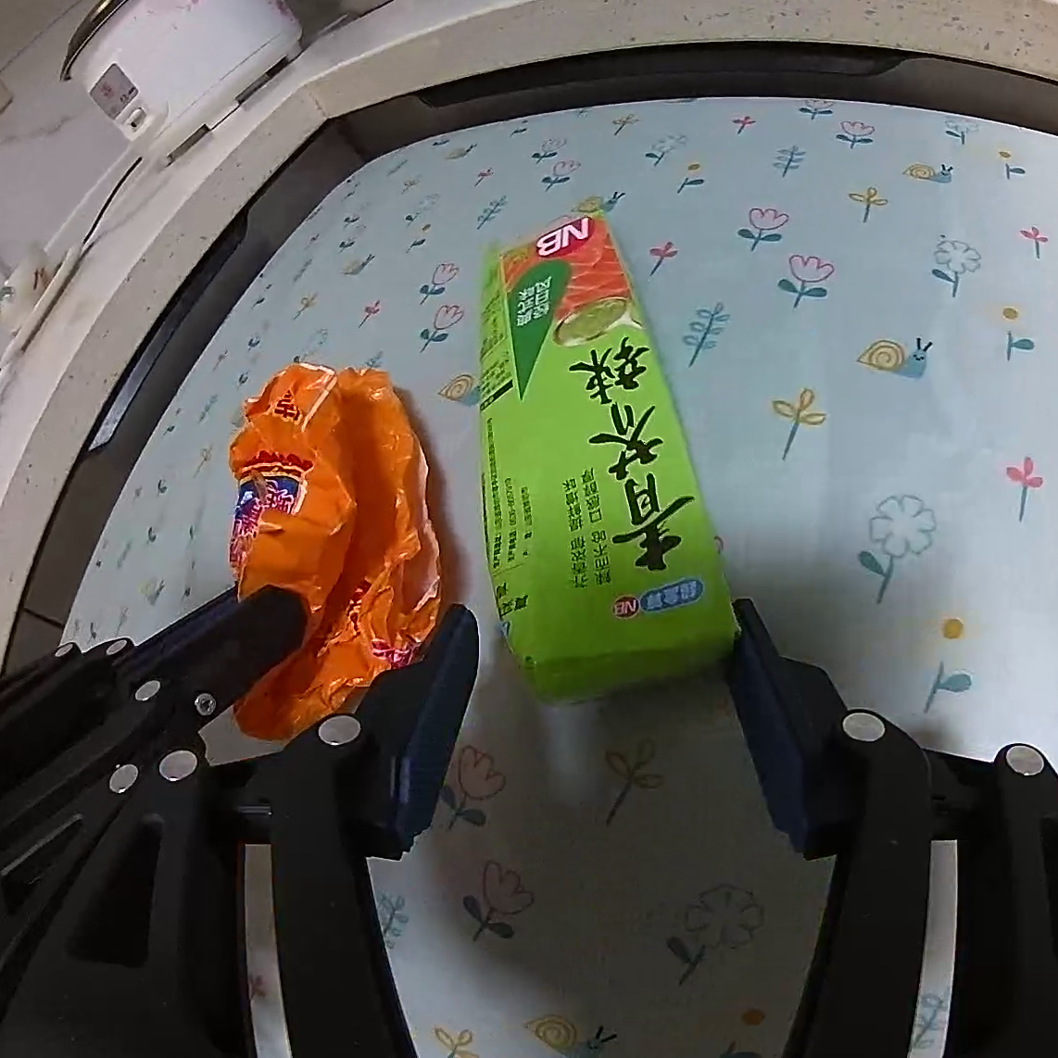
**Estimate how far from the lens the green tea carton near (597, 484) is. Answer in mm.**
130 millimetres

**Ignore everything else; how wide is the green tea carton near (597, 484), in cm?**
5.2 centimetres

